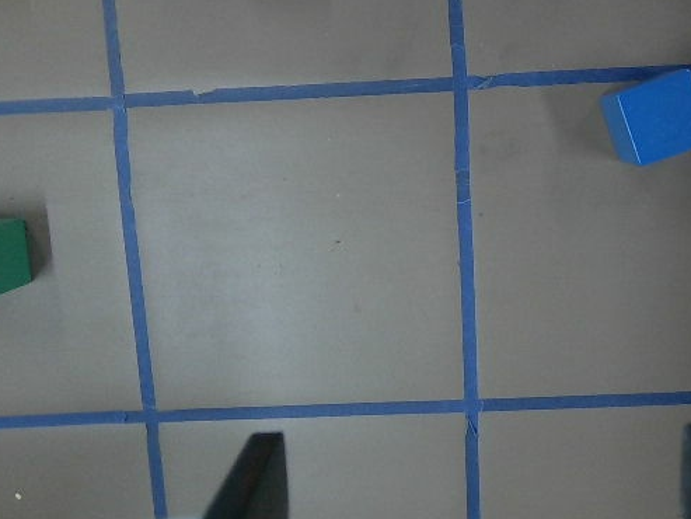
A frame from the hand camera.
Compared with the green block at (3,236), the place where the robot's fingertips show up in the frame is lower.
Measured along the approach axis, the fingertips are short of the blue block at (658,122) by 10 inches.
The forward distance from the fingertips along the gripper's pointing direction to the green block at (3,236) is 12 inches.
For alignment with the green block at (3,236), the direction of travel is left.
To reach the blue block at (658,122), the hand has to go right.
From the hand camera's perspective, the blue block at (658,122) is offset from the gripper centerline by 3 inches up.
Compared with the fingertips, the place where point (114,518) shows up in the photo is lower.
